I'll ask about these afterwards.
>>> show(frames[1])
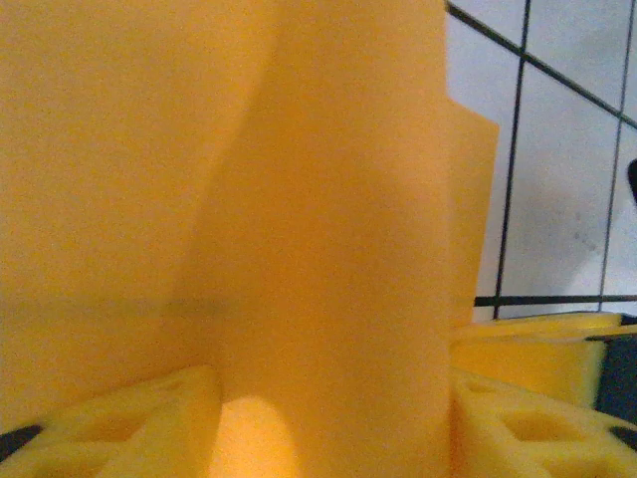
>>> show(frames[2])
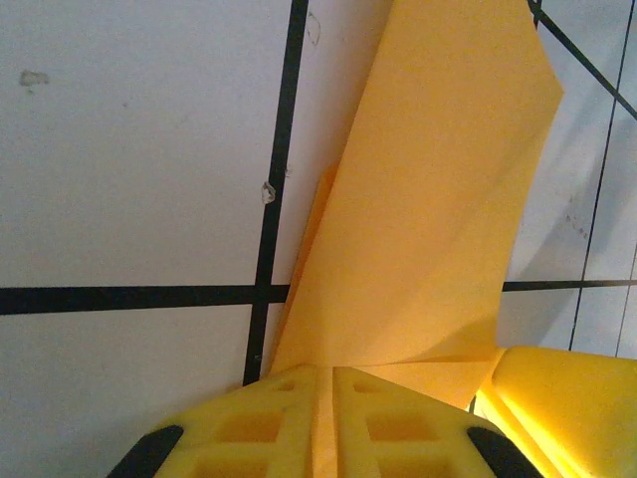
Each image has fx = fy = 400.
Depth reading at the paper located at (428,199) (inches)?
4 inches
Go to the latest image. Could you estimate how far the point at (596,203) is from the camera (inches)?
8 inches
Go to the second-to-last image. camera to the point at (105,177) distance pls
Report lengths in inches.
3 inches
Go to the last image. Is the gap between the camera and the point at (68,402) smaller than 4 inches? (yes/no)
Yes
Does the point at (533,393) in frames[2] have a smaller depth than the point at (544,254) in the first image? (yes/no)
Yes
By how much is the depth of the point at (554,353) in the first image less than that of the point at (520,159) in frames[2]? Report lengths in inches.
2 inches
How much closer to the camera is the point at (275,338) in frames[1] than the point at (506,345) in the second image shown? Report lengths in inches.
3 inches
